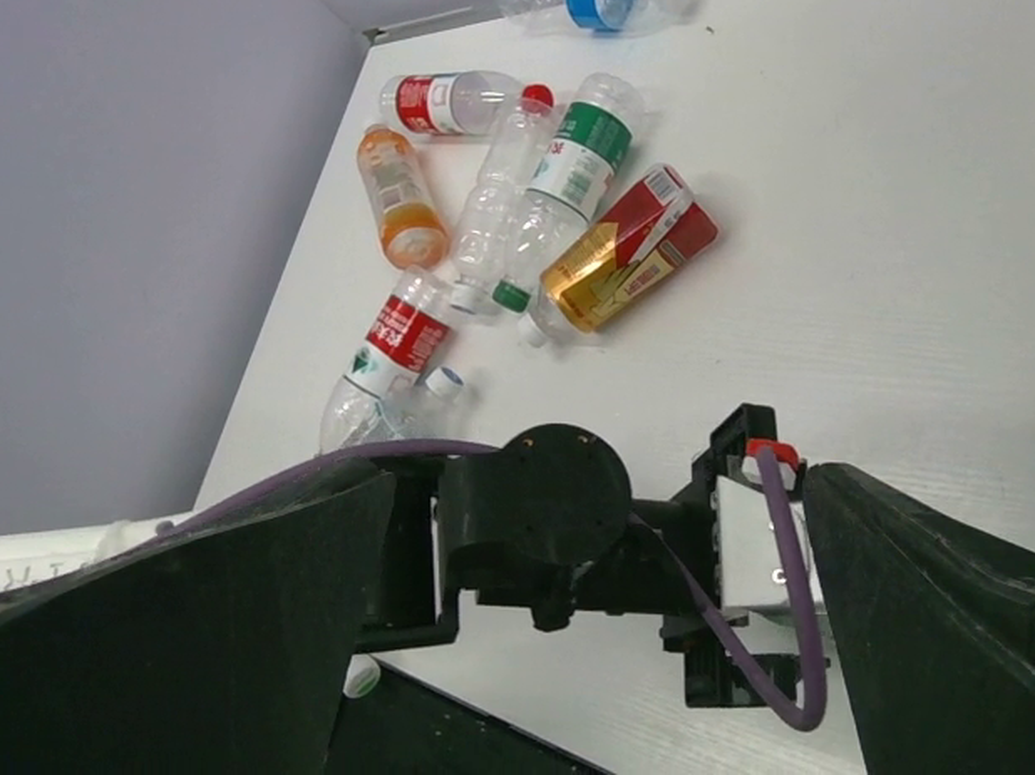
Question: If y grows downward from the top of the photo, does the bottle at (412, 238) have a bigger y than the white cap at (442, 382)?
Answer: No

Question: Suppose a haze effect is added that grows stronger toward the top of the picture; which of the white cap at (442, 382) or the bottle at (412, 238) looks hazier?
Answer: The bottle

